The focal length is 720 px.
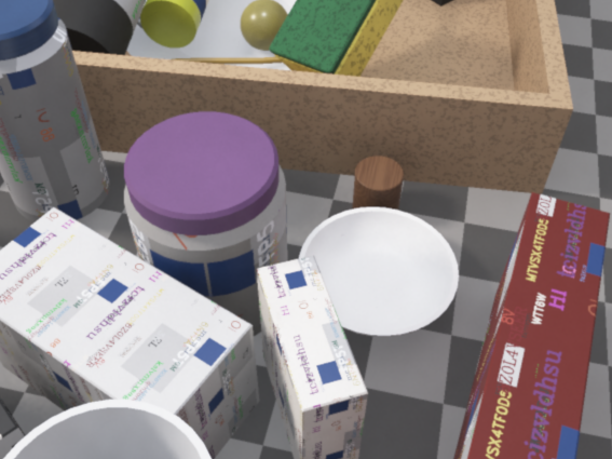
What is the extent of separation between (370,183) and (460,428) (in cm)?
15.6

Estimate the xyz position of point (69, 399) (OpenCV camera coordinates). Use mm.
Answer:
(-116, 83, 354)

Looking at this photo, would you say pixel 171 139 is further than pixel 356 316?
No

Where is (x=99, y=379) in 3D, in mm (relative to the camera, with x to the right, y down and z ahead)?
(-88, 64, 309)

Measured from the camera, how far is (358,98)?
443 millimetres

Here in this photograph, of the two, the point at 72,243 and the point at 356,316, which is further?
the point at 356,316

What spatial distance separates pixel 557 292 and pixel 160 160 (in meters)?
0.20

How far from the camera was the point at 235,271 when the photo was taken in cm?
35.4

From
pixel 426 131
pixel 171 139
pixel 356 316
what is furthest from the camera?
pixel 426 131

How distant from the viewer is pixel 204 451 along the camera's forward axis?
0.859 ft

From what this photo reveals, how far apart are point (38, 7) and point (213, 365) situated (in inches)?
8.21

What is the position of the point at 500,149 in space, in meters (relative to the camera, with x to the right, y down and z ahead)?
(0.126, -0.052, 0.459)

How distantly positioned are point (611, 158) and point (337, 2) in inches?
8.84

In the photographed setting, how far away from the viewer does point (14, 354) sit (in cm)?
36.1

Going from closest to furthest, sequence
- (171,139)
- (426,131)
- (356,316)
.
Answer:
(171,139) → (356,316) → (426,131)

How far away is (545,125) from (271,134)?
175 mm

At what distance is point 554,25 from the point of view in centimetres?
48.4

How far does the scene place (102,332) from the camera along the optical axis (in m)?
0.33

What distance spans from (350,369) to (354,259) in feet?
0.47

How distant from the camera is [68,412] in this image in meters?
0.27

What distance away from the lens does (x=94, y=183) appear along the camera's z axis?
454mm

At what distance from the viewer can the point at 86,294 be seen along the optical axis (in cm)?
33.8
